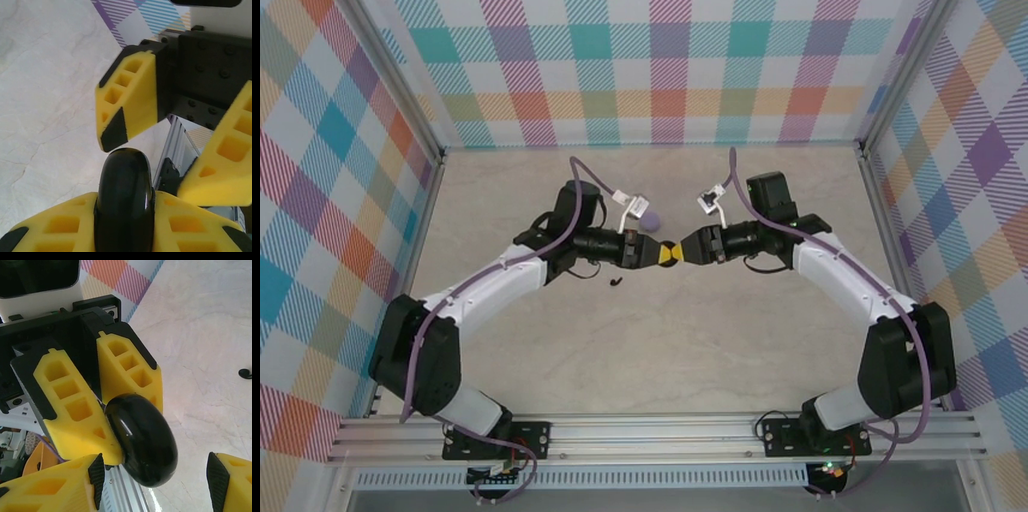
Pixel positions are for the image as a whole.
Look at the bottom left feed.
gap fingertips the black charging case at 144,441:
1.4 centimetres.
